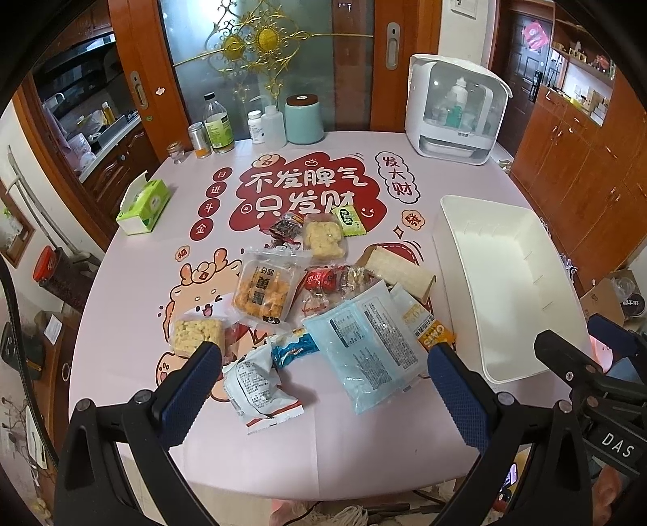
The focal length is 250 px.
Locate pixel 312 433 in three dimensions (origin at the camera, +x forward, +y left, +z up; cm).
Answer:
(27.3, 1.2, -20.4)

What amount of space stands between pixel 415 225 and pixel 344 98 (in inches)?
19.75

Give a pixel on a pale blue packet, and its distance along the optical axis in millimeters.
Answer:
(364,344), 308 millimeters

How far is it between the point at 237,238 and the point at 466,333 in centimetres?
42.1

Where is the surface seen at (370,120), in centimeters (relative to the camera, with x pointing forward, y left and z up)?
(68.1, -15.7, 49.5)

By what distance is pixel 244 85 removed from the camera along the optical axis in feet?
1.859

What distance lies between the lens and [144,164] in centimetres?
131.4

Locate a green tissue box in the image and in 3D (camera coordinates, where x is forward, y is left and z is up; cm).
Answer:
(144, 206), at (44.8, 40.6, 15.4)

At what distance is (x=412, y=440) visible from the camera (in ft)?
0.845

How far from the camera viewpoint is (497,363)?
0.983 feet

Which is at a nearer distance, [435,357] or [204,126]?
[435,357]

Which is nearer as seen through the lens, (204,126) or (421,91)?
(421,91)

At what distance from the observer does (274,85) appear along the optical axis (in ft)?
1.871

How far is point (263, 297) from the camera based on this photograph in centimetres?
32.9

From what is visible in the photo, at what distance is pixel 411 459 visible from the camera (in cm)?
24.3

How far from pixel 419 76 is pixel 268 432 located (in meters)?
0.763

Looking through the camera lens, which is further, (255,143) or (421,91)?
(255,143)

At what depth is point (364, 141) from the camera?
64.4cm

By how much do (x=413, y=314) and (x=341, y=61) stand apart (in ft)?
2.315
